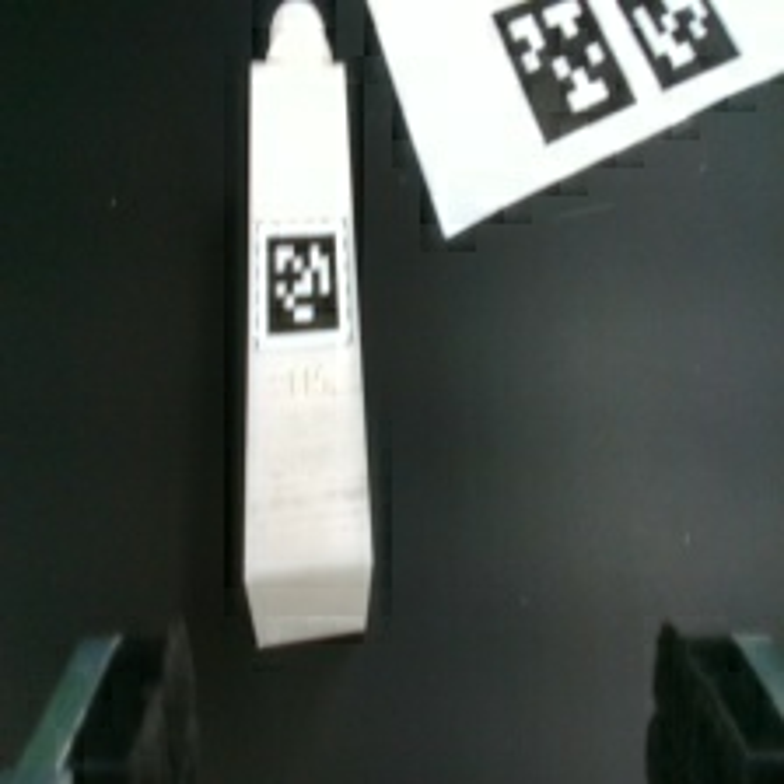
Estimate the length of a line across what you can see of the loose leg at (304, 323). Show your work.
Real span ≈ 3.0 cm
Edge pixels: (250, 323), (358, 323)
Span in the image = 358 − 250 = 108 px
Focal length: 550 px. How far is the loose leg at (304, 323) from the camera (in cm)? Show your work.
Distance from the camera = focal length × real span / span in the image = 550 × 3.0 / 108 = 15.3 cm
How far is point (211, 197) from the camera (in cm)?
20.6
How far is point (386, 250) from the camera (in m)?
0.205
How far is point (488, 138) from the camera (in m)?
0.226
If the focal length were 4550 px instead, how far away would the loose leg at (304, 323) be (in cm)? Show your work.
Distance from the camera = focal length × real span / span in the image = 4550 × 3.0 / 108 = 126.4 cm
